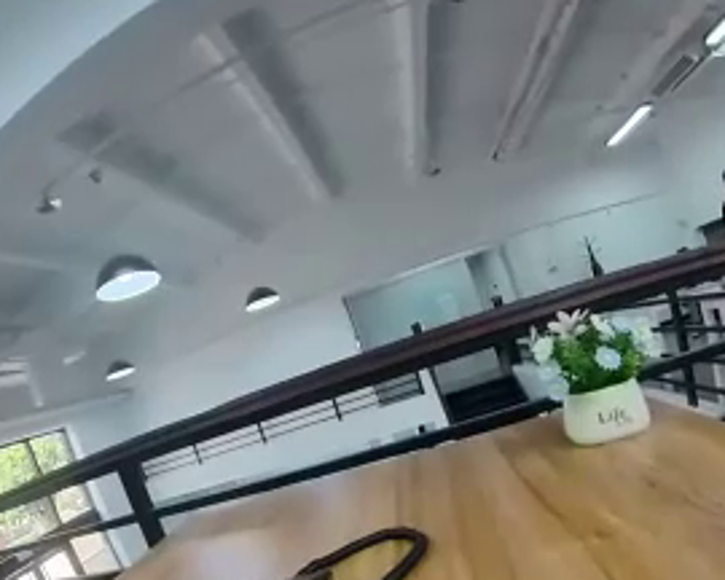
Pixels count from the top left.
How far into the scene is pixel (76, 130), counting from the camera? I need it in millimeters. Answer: 2880 mm.
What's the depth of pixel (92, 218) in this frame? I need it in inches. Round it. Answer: 152 in.
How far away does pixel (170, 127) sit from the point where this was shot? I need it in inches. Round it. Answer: 141 in.
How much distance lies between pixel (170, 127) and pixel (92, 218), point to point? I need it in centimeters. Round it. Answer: 129 cm.
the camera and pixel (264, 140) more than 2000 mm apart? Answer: Yes.
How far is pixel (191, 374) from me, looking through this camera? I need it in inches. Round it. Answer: 234 in.
